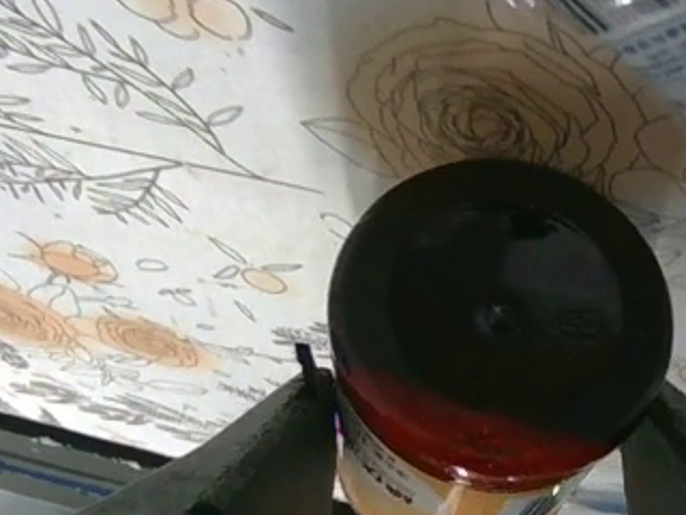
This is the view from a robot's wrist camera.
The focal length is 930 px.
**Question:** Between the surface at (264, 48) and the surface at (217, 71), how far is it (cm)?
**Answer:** 1.1

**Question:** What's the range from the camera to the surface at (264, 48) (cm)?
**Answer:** 12.6

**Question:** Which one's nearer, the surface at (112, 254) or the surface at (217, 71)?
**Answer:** surface at (217, 71)

